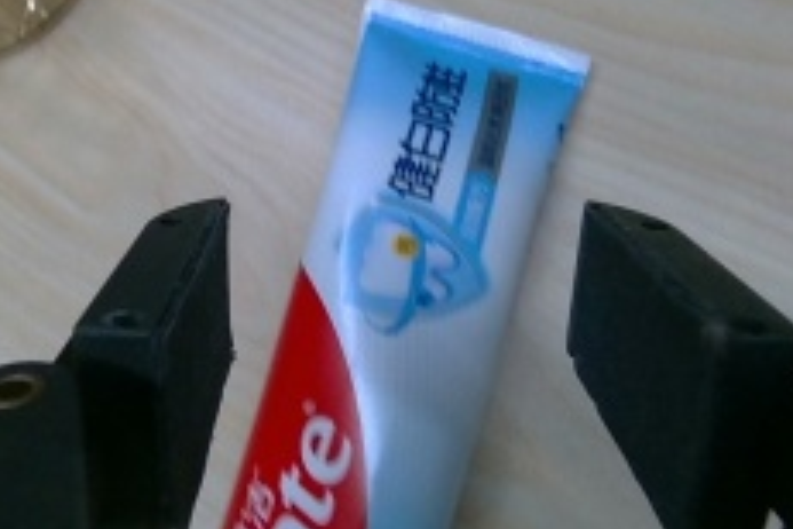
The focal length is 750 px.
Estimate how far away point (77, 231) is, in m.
0.198
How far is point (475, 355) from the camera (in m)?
0.152
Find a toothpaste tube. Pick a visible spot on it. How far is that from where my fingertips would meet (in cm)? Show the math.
Where the fingertips would meet: pixel (387, 242), depth: about 11.2 cm
Toothpaste tube: pixel (465, 91), depth: about 17.9 cm
Ahead = object depth - fingertip depth = 17.9 - 11.2 = 6.7 cm
Right of the fingertips: about 2.4 cm
Down from the fingertips: about -3.2 cm
Straight-line distance = sqrt(ahead^2 + right^2 + down^2) = sqrt(6.7^2 + 2.4^2 + (-3.2)^2) = 7.8 cm
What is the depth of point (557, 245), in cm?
17.7
